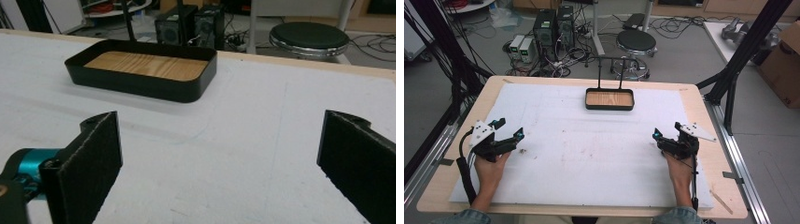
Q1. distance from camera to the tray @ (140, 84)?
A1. 11.9 inches.

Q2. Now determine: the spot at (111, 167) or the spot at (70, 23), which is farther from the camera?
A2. The spot at (70, 23).

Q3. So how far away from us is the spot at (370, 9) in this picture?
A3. 81.7 inches.

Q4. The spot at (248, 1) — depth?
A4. 103.1 inches.

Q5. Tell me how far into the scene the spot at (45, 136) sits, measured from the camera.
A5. 10.3 inches.

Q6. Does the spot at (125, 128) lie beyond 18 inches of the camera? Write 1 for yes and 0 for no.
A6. 0

